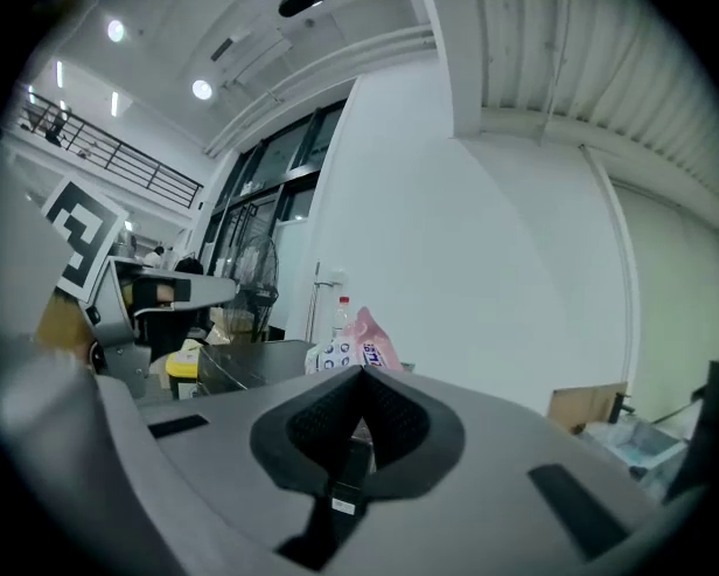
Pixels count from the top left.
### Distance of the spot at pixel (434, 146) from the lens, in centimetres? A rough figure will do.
Looks like 101 cm.

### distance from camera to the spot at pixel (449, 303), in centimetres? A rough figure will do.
I'd estimate 84 cm.

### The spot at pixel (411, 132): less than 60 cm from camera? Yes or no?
no

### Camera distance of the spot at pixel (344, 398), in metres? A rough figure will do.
About 0.09 m.

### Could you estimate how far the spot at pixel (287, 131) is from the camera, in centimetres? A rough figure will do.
It's roughly 275 cm from the lens.

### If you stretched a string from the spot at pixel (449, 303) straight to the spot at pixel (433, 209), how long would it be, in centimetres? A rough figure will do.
That's roughly 56 cm.

